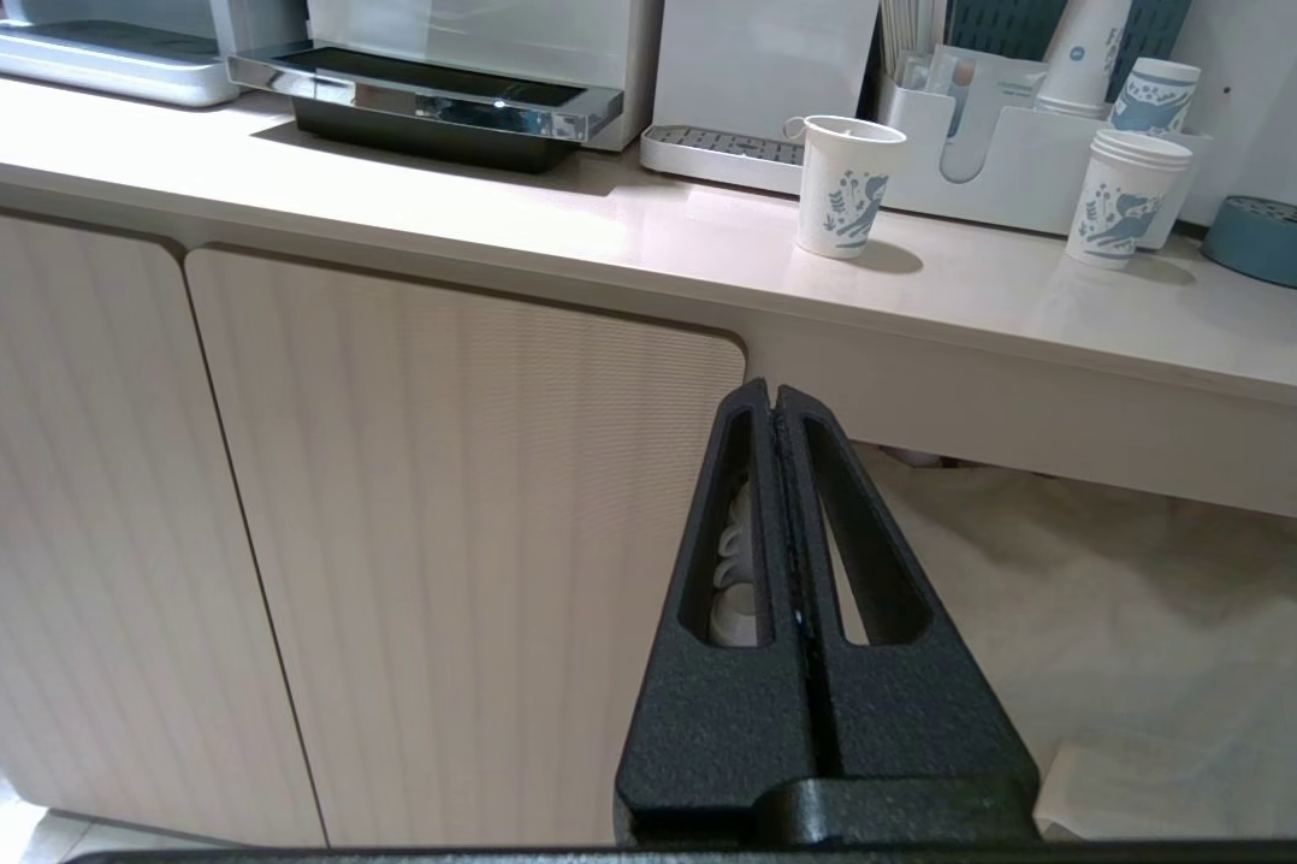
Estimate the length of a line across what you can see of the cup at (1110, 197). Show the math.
Physical size ≈ 6.1 cm
Opposite edges: (1080, 190), (1157, 210)
Size in pixels = √((1157 - 1080)² + (210 - 190)²) = 80 px
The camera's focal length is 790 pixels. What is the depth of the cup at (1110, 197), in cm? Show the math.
Distance from the camera = focal length × physical size / size in pixels = 790 × 6.1 / 80 = 60.2 cm
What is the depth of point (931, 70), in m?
0.659
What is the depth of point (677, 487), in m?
0.607
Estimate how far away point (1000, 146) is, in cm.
68.5
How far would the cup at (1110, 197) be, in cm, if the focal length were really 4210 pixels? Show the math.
Distance from the camera = focal length × physical size / size in pixels = 4210 × 6.1 / 80 = 321.0 cm
